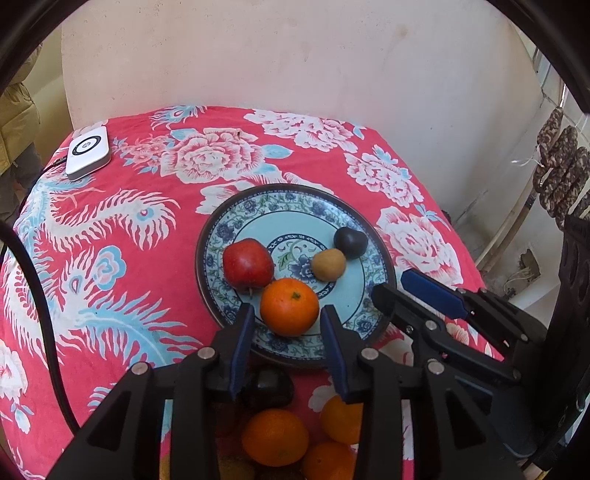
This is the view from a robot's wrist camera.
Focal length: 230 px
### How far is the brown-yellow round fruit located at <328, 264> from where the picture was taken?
150 mm

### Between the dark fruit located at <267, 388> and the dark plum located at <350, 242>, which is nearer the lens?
the dark fruit

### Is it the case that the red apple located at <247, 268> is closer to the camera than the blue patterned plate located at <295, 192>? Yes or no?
yes

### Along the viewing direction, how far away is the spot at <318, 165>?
251 mm

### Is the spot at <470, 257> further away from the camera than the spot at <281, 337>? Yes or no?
yes

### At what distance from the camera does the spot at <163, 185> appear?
179 mm

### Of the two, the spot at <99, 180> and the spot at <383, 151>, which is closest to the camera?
the spot at <99, 180>

